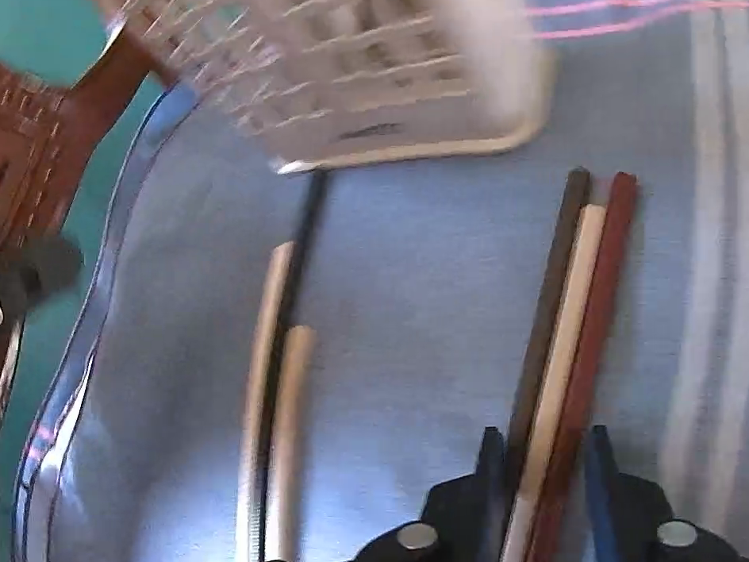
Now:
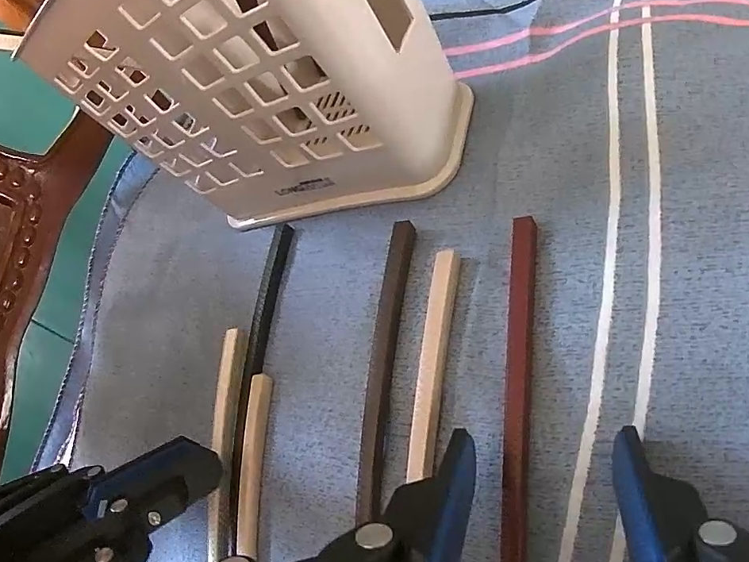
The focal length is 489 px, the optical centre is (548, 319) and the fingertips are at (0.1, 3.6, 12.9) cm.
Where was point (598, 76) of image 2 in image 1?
[684, 52]
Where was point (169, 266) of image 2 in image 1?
[200, 211]
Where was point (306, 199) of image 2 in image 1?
[371, 145]
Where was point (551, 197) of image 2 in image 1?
[635, 164]
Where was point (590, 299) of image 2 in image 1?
[678, 266]
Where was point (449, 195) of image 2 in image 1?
[527, 153]
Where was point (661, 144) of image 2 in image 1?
out of view
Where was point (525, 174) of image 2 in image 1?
[608, 139]
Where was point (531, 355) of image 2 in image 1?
[615, 317]
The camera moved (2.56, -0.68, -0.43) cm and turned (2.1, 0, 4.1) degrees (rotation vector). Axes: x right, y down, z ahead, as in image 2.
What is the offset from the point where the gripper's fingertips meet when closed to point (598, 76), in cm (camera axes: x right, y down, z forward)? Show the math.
Match in image 1: (684, 52)
Lens distortion: too large to triangulate
Estimated depth ≈ 16.7 cm
Right of the camera ≈ 1.9 cm
Down from the camera ≈ -9.1 cm
From the fingertips = (right, down, depth) − fingertips = (1.9, -9.1, 16.7) − (0.1, 3.6, 12.9) = (1.8, -12.7, 3.8) cm
If I closed now, would that point be between the fingertips? no
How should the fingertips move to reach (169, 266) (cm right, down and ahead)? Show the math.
Match in image 1: (200, 211)
Lens distortion: too large to triangulate
Estimated depth ≈ 20.3 cm
Right of the camera ≈ -20.4 cm
Down from the camera ≈ -2.9 cm
From the fingertips = (right, down, depth) − fingertips = (-20.4, -2.9, 20.3) − (0.1, 3.6, 12.9) = (-20.5, -6.5, 7.4) cm
If I closed now, would that point be between the fingertips? no
